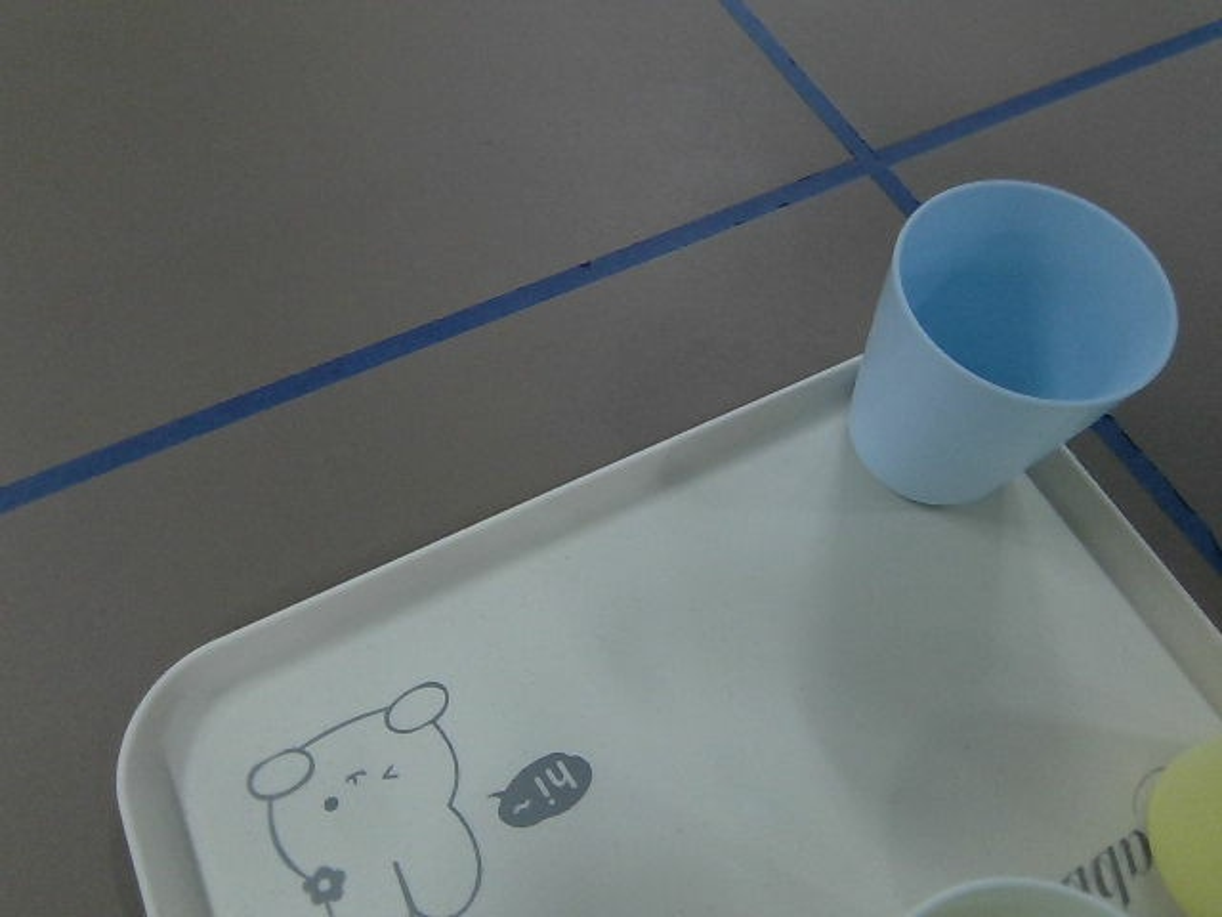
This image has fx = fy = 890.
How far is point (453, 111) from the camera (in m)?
0.379
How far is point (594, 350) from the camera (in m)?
0.326
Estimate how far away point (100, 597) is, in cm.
27.6
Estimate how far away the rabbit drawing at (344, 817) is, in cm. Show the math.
True size ≈ 5.0 cm
Endpoints: (270, 832), (454, 796)
Size in pixels = √((454 - 270)² + (832 - 796)²) = 187 px
Distance = focal length · true size / size in pixels = 890 · 5.0 / 187 = 23.8 cm
